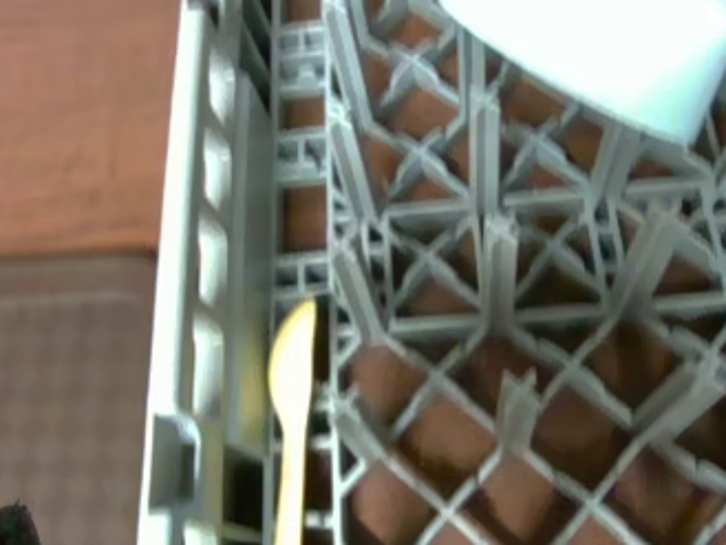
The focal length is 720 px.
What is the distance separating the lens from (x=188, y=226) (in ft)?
0.788

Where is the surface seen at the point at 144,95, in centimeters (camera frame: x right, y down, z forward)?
(-11.9, -9.6, 39.8)

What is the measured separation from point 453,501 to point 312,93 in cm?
21.1

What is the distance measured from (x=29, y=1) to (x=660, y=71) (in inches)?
14.73

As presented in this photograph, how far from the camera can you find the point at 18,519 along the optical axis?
92 millimetres

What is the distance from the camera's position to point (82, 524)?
0.990 ft

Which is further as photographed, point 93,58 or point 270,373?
point 93,58

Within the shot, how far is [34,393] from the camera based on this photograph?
331mm

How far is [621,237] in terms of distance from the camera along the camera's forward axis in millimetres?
312

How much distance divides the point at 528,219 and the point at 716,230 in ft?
0.257

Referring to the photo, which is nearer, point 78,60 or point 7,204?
point 7,204

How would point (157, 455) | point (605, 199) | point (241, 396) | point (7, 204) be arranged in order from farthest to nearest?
1. point (7, 204)
2. point (605, 199)
3. point (241, 396)
4. point (157, 455)

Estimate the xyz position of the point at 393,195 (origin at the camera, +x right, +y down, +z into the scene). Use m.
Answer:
(0.014, -0.035, 0.330)

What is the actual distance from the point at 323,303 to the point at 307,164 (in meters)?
0.072

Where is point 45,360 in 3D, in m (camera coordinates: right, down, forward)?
(-0.149, 0.042, 0.337)

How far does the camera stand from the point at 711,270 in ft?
0.959

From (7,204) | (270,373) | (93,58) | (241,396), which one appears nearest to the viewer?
(241,396)

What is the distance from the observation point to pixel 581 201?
0.314 metres

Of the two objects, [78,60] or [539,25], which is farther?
[78,60]

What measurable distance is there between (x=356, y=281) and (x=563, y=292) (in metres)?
0.097

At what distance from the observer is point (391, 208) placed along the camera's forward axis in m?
0.326

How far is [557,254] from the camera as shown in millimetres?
301

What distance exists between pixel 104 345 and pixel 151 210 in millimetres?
73
